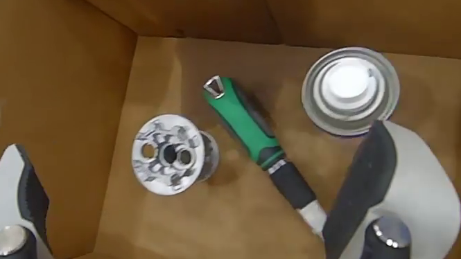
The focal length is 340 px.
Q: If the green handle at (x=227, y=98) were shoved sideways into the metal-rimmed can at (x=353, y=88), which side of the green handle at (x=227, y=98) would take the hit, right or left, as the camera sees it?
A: Right
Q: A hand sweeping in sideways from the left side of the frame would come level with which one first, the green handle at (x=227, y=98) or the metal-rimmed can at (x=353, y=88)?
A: The green handle
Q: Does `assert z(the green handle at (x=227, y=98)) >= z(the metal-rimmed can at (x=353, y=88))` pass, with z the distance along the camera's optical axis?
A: Yes
